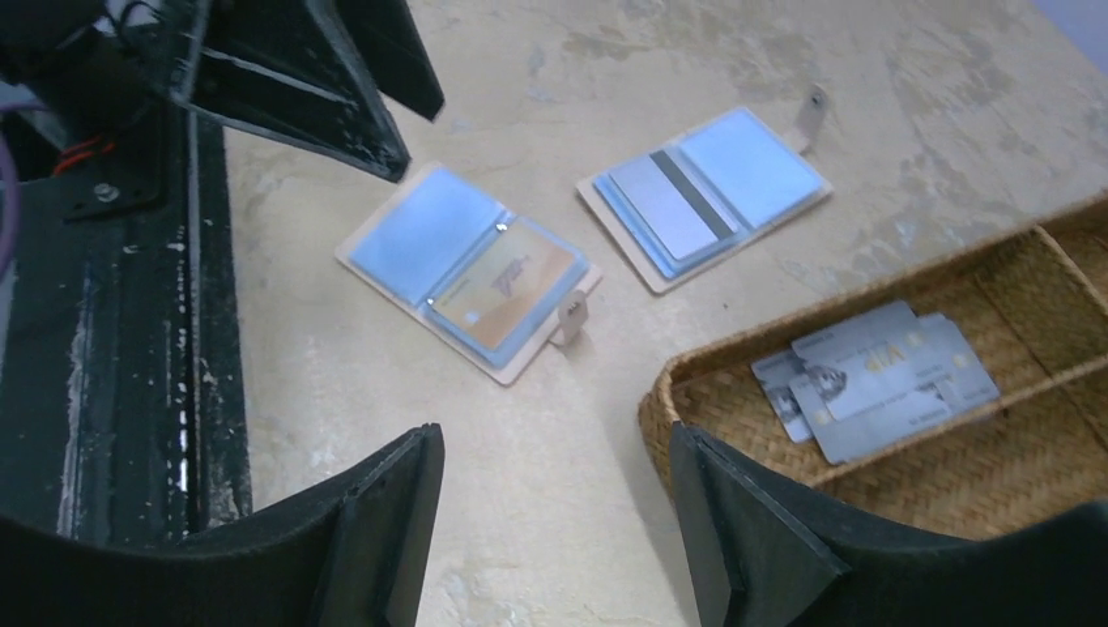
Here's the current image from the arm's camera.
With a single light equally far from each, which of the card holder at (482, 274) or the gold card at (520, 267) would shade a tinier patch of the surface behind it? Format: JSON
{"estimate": "the gold card"}

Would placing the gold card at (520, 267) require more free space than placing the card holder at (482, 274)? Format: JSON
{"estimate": "no"}

